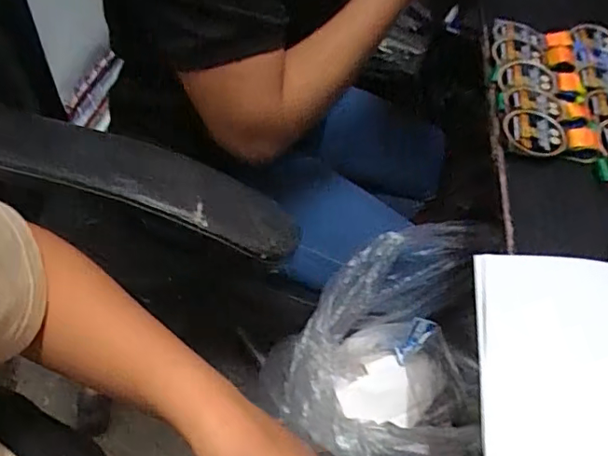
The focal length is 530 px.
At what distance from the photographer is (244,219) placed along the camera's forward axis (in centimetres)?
55.1

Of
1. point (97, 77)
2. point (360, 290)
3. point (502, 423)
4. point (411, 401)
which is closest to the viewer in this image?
point (502, 423)

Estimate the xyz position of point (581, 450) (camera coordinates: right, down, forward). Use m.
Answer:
(0.176, 0.142, 0.353)

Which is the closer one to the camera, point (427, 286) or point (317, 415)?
point (317, 415)

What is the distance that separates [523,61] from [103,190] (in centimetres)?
51.3

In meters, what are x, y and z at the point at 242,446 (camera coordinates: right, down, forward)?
(-0.037, 0.131, 0.320)

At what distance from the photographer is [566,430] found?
365mm

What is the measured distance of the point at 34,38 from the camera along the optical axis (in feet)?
2.25

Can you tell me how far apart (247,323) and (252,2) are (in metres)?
0.45

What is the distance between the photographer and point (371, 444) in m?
0.52

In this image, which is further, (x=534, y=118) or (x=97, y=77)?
(x=97, y=77)

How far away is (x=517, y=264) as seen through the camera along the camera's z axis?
44.8cm

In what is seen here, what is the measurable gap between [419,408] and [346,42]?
0.46m

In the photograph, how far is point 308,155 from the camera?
81.3 cm

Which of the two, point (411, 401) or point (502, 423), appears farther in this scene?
point (411, 401)

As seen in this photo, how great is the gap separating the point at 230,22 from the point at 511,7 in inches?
26.42

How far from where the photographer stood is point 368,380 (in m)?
0.73

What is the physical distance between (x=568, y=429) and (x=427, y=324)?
1.347ft

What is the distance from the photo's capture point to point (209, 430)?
31.6cm

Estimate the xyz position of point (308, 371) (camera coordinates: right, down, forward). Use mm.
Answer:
(4, 146, 543)

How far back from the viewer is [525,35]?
71.5cm

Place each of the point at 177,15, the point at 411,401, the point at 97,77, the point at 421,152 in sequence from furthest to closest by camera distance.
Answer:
the point at 421,152 → the point at 97,77 → the point at 411,401 → the point at 177,15

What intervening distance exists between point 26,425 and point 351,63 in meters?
0.47
